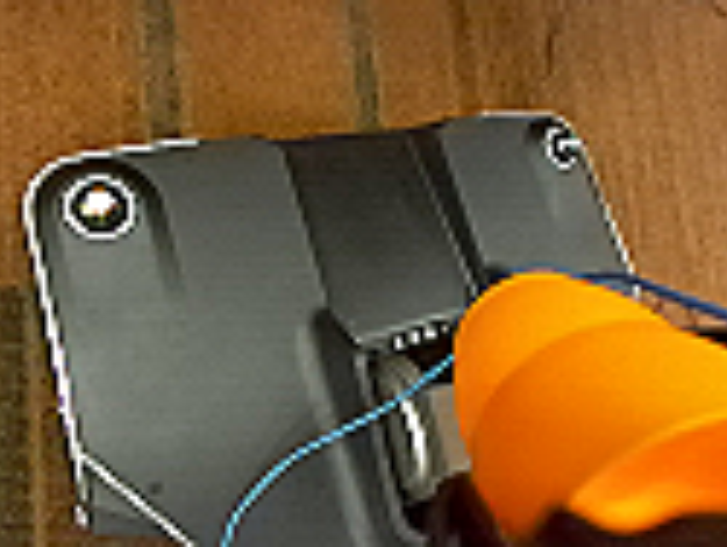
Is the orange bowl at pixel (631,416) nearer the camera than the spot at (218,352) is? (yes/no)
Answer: Yes
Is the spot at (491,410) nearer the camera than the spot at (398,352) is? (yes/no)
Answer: Yes
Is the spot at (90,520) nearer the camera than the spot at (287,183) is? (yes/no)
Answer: Yes
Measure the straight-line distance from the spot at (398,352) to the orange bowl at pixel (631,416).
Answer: Roughly 15.7 inches
